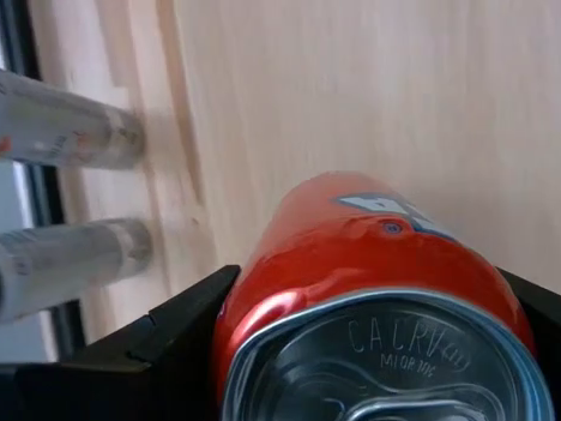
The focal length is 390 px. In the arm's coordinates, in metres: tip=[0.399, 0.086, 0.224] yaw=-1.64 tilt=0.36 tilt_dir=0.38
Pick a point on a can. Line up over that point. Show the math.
Can: at (10, 118)
Going straight down, the gripper lands at: (358, 284)
Error right in the picture ≈ -0.206 m
Error up in the picture ≈ 0.074 m
Picture right, in the arm's axes = (cos(yaw), sin(yaw)) = (cos(-1.64), sin(-1.64)) = (-0.069, -0.998)
Picture up, in the arm's axes = (-sin(yaw), cos(yaw)) = (0.998, -0.069)
Move = error right * picture right + error up * picture up = -0.206 * (-0.069, -0.998) + 0.074 * (0.998, -0.069) = (0.088, 0.200) m
Goal = tip + move = (0.399, 0.086) + (0.088, 0.200) = (0.487, 0.286) m
Length of the move = sqrt(0.088^2 + 0.200^2) = 0.219 m
Lined up before the move (within 0.02 m)? 0.219 >= 0.02, so no
